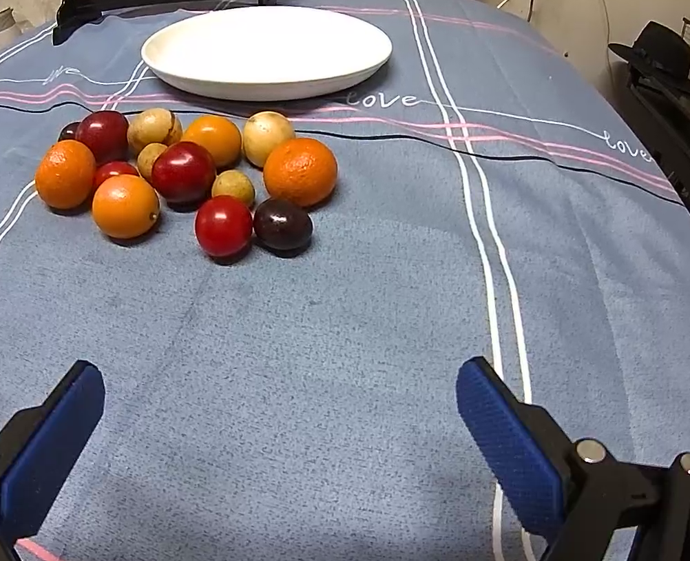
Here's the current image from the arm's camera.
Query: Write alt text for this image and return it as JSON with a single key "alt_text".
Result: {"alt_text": "A gripper's view of assorted round fruit-like items beside an empty white plate on a blue tablecloth"}
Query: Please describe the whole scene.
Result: A table is covered with a grayish-blue cloth, with a cluster of round orange, red, tan and dark fruit-like items on the left and an empty white plate behind them. Two dark gripper fingers with blue pads reach in from the bottom corners. A black hat is visible at the upper right edge.
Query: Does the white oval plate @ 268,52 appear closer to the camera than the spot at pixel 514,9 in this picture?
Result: Yep.
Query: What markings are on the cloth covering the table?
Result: The cloth has white, pink and black lines running across it, along with the word "love" in white cursive.
